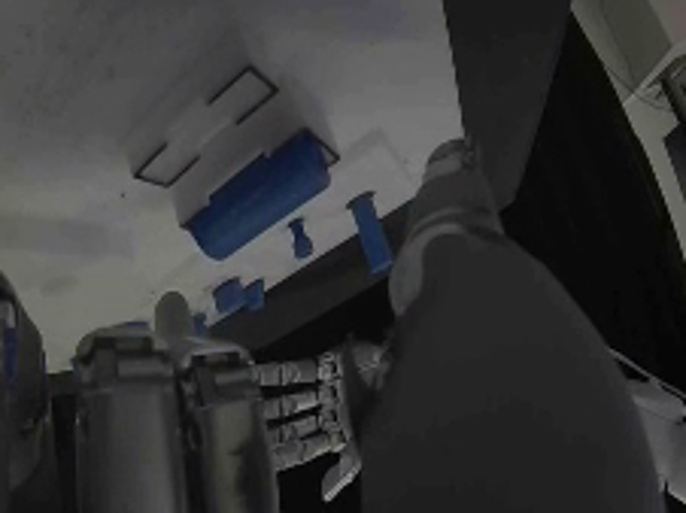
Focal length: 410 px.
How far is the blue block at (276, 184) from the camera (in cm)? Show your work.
Physical span ≈ 6.0 cm
Endpoints: (198, 241), (324, 150)
Span in the image = √((324 − 198)² + (241 − 150)²) = 155 px
Distance from the camera = focal length × physical span / span in the image = 410 × 6.0 / 155 = 15.9 cm
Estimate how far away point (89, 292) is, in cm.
21.5
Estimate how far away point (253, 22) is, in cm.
11.7
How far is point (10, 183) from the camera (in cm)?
12.5
